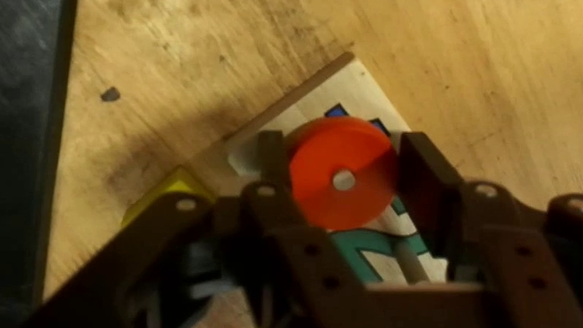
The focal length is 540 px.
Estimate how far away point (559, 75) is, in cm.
18.0
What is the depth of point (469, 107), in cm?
18.2
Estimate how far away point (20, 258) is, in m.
0.18
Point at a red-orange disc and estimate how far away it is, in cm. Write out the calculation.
Pixel: (344, 150)
Edges: (343, 117), (343, 229)
Size in the image = 229 - 117 = 112 px
Real size ~ 3.4 cm
Distance = focal length * real size / size in the image = 540 * 3.4 / 112 = 16.4 cm
